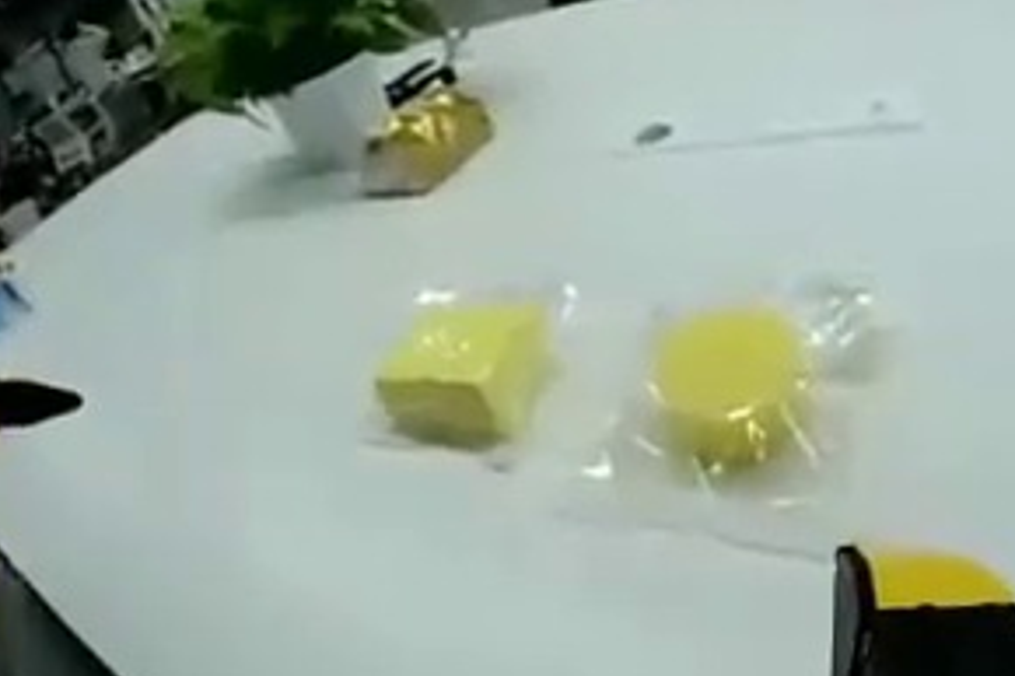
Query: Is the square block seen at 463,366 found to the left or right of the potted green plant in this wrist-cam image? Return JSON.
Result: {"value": "right"}
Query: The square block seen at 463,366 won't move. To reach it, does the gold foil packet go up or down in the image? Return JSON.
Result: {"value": "down"}
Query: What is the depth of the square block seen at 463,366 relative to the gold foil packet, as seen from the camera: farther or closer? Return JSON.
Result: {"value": "closer"}
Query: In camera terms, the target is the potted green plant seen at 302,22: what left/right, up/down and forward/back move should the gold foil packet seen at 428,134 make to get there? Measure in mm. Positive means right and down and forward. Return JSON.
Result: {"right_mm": -152, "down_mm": -155, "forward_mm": 100}
